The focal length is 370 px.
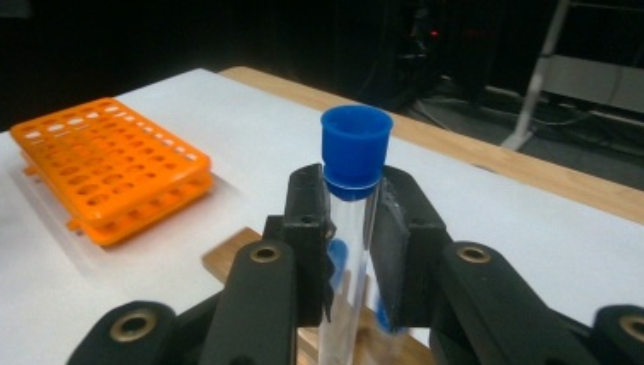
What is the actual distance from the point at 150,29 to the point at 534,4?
1.760 meters

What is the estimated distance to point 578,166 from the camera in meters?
1.547

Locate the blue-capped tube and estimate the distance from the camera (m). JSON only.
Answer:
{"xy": [351, 229], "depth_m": 0.082}

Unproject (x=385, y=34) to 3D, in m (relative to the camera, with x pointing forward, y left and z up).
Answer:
(1.531, -0.264, 0.611)

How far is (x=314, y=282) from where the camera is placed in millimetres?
77

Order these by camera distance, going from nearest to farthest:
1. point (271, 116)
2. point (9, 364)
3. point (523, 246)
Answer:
point (9, 364) < point (523, 246) < point (271, 116)

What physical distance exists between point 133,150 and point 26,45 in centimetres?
90.7

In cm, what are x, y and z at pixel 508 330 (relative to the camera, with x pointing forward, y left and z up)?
(5.2, -2.6, -2.0)

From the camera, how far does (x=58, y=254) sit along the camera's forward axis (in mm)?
325

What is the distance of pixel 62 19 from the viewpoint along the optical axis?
3.324 feet

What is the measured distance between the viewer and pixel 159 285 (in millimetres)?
298

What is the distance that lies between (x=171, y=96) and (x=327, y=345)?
23.43 inches

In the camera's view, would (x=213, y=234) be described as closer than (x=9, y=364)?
No

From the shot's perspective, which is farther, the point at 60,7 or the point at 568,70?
the point at 568,70

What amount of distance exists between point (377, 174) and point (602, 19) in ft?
6.406

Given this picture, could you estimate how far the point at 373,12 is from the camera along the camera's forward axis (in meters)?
1.503

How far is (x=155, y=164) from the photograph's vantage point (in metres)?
0.358

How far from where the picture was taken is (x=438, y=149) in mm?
502
